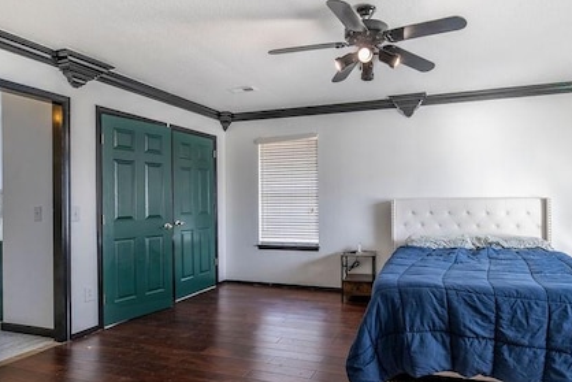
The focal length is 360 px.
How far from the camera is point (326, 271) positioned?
5094mm

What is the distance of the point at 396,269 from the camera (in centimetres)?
285

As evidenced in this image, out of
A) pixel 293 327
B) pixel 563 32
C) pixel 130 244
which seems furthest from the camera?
pixel 130 244

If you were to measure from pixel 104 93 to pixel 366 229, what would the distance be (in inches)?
134

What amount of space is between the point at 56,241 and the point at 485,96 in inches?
191

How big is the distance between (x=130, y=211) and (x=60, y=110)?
1193mm

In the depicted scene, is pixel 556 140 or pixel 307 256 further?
pixel 307 256

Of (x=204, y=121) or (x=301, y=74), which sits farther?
(x=204, y=121)

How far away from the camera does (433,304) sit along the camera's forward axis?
7.19 feet

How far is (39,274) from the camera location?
3880 mm

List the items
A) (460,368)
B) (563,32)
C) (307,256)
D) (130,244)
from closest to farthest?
(460,368) < (563,32) < (130,244) < (307,256)

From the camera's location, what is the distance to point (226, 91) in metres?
4.63

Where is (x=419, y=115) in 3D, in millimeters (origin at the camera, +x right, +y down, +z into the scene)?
(1789, -993, 4588)

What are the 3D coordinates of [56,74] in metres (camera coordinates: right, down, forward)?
(-2.04, -1.06, 3.72)

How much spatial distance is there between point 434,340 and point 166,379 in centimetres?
194

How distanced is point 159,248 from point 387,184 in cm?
299

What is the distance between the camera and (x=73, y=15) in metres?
2.90

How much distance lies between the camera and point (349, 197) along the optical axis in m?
4.98

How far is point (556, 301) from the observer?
193cm

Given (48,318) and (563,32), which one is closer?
(563,32)

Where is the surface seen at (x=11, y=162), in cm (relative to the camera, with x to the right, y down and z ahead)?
(-267, -28, 410)

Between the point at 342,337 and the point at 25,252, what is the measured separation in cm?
320

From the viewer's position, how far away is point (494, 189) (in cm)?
414
